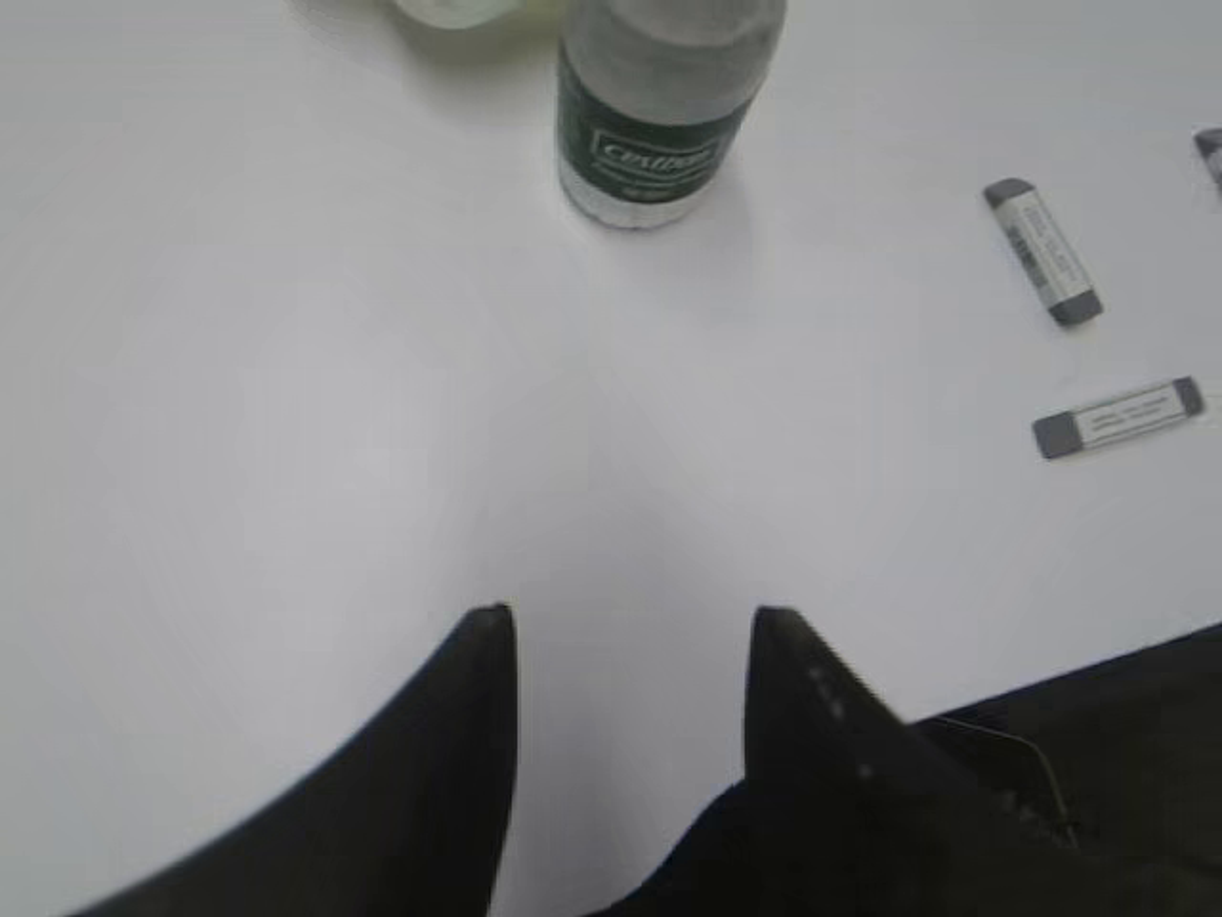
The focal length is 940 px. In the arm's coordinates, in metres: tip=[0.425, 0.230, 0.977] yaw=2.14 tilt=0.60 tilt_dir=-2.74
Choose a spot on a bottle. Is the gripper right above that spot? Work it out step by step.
Bottle: pixel (659, 75)
Where the gripper would land: (547, 651)
Gap right in the picture ≈ 0.022 m
Gap up in the picture ≈ 0.157 m
Picture right, in the arm's axes = (cos(yaw), sin(yaw)) = (cos(2.14), sin(2.14)) = (-0.539, 0.842)
Picture up, in the arm's axes = (-sin(yaw), cos(yaw)) = (-0.842, -0.539)
Move = gap right * picture right + gap up * picture up = 0.022 * (-0.539, 0.842) + 0.157 * (-0.842, -0.539) = (-0.144, -0.066) m
Target = tip + move = (0.425, 0.230) + (-0.144, -0.066) = (0.281, 0.164) m
Length of the move = sqrt((-0.144)^2 + (-0.066)^2) = 0.158 m
Lined up (within 0.02 m)? 0.158 >= 0.02, so no
